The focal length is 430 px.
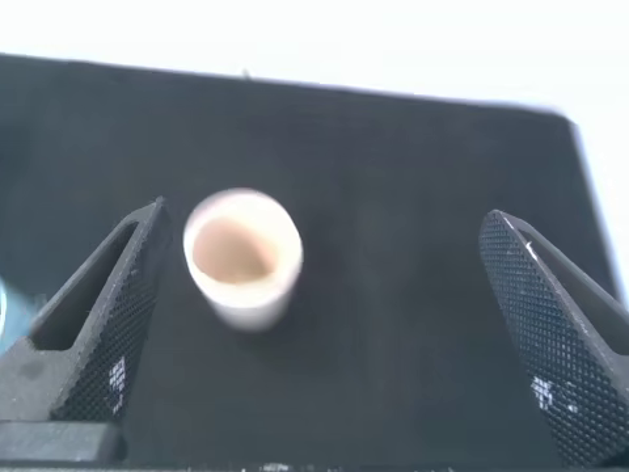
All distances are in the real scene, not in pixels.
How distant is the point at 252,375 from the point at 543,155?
1.348 feet

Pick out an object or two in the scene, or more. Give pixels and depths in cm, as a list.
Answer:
- cream cup [243,257]: 36.0 cm

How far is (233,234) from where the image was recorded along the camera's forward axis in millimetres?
335

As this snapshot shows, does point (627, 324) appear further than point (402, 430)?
No

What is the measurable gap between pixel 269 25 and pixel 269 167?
165 mm

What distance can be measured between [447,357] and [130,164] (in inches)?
14.52

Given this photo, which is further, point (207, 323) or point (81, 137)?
point (81, 137)

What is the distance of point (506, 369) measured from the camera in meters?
0.372

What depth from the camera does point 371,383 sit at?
0.357 meters

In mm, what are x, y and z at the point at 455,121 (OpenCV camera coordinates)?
(171, -140, 527)

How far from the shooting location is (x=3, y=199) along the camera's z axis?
410 mm

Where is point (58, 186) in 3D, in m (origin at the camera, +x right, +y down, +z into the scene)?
(-0.263, -0.050, 0.423)

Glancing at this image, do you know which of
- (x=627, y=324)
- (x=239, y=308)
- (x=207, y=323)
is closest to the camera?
(x=627, y=324)

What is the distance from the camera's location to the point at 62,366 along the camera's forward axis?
0.245ft

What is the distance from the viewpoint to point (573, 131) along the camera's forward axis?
1.751ft

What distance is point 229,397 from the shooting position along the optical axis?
0.342 m

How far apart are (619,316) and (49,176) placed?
1.596 feet

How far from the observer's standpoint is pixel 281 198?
44.1 centimetres
